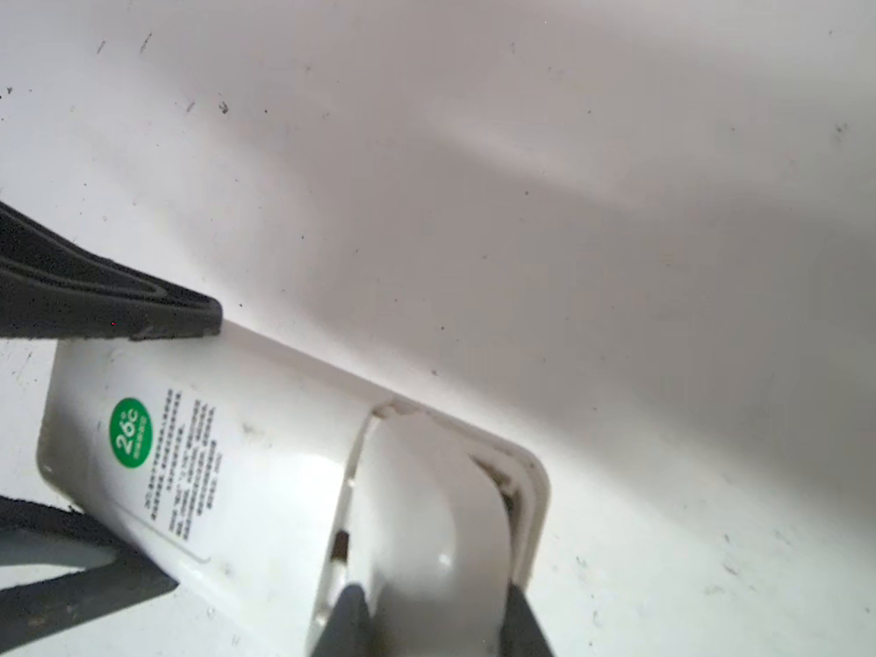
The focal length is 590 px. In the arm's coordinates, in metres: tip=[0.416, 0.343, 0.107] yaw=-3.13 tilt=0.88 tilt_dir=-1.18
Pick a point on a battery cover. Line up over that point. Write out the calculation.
Battery cover: at (432, 505)
Spot straight below the gripper: (426, 614)
Offset right in the picture ≈ 0.006 m
Offset up in the picture ≈ 0.015 m
Picture right, in the arm's axes = (cos(yaw), sin(yaw)) = (cos(-3.13), sin(-3.13)) = (-1.000, -0.012)
Picture up, in the arm's axes = (-sin(yaw), cos(yaw)) = (0.012, -1.000)
Move = offset right · picture right + offset up · picture up = 0.006 · (-1.000, -0.012) + 0.015 · (0.012, -1.000) = (-0.006, -0.015) m
New position = tip + move = (0.416, 0.343) + (-0.006, -0.015) = (0.410, 0.328) m
Distance to move = √((-0.006)² + (-0.015)²) = 0.016 m
Lined up already (within 0.02 m)? 0.016 < 0.02, so yes
